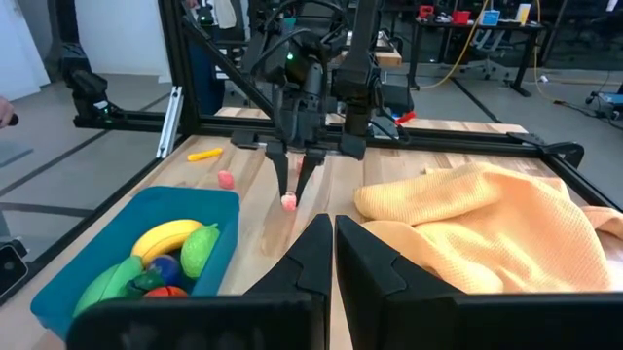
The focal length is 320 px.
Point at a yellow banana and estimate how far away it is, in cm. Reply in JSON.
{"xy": [165, 237], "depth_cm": 36.1}
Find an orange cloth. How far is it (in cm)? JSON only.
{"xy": [483, 222], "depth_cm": 41.0}
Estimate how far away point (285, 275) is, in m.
0.065
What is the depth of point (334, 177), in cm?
55.3
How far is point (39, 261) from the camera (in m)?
0.365
